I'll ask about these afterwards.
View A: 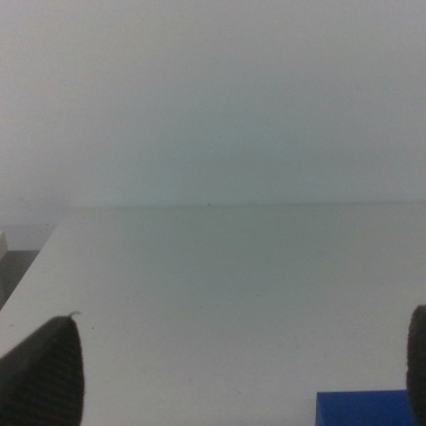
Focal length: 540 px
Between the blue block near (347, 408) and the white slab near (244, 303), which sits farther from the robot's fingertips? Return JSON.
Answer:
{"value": "white slab"}
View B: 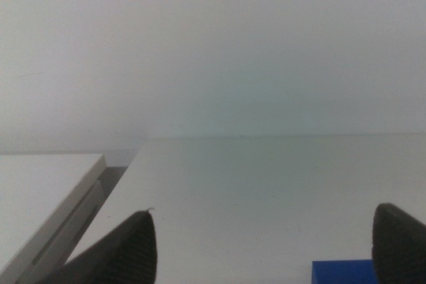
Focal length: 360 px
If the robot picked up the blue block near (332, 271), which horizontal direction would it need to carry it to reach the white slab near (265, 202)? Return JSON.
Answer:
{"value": "left"}
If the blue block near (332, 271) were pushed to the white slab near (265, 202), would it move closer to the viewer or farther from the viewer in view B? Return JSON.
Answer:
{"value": "farther"}
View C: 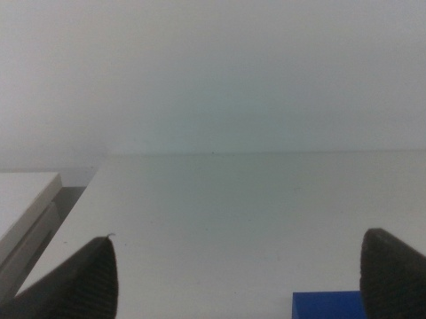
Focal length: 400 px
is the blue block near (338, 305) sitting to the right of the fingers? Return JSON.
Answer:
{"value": true}
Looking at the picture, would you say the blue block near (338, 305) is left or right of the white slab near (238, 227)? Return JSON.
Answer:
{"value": "right"}
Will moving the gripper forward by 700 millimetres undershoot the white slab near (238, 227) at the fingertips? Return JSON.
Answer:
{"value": false}
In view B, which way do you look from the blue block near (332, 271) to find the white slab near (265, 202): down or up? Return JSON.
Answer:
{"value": "up"}
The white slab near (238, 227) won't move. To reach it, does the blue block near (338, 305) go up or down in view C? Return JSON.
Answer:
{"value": "up"}
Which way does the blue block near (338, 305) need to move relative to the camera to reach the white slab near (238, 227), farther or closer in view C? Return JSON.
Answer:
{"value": "farther"}
